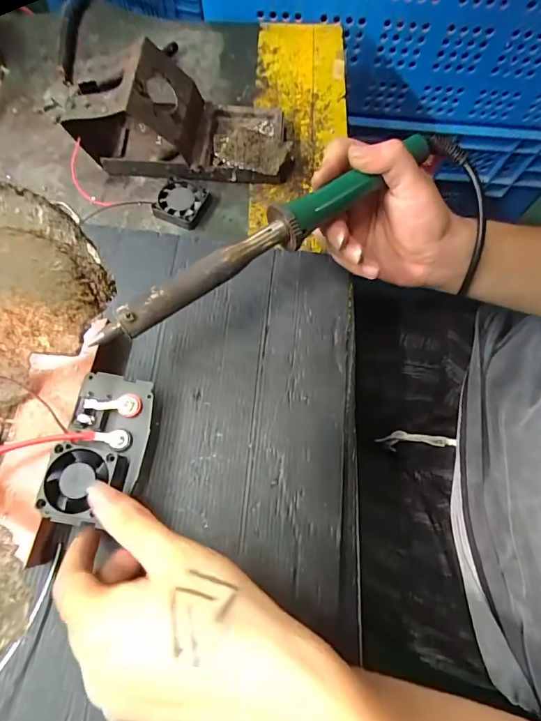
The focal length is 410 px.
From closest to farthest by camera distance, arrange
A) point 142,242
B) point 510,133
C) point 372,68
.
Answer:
point 142,242 → point 372,68 → point 510,133

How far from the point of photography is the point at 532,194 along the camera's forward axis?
0.697 metres

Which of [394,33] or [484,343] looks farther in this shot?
[394,33]

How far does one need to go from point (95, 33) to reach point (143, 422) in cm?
40.4

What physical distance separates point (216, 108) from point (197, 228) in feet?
0.389

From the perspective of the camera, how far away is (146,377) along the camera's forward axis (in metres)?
0.313

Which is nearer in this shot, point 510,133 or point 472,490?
point 472,490

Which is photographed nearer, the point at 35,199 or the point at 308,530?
the point at 35,199

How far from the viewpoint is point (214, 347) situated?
0.319m

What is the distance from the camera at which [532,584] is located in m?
0.307

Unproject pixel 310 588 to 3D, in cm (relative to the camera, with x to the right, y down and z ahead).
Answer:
(2.6, 14.8, 26.6)

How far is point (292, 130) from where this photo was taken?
0.399m

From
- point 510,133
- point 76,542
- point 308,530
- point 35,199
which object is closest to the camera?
point 35,199

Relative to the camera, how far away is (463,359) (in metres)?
0.424

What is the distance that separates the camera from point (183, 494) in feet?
0.934

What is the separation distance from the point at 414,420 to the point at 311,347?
6.87 inches

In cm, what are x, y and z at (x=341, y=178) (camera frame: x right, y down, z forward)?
(4.8, -12.3, 27.5)

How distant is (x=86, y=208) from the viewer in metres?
0.364

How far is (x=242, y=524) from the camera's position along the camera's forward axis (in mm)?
279

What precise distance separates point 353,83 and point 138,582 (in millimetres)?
592

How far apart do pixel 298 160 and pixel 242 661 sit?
1.258 feet

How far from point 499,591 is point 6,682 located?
1.159ft

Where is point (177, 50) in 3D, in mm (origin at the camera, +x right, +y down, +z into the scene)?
(-93, -311, 410)
